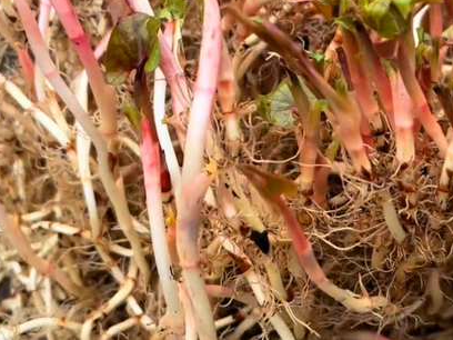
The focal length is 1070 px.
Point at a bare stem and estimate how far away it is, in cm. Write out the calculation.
Location: (158, 226)
Opposite edges: (142, 119), (175, 332)
Size in the image = √((175 − 142)² + (332 − 119)²) = 216 px
Physical size ≈ 4.9 cm
Depth = focal length × physical size / size in the image = 1070 × 4.9 / 216 = 24.3 cm
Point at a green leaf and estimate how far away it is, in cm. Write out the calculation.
Location: (132, 47)
Opposite edges: (110, 83), (151, 16)
Size in the image = √((151 − 110)² + (83 − 16)²) = 79 px
Physical size ≈ 1.7 cm
Depth = focal length × physical size / size in the image = 1070 × 1.7 / 79 = 23.0 cm
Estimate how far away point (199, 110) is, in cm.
22.9
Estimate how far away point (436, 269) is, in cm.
27.3
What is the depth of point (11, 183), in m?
0.319
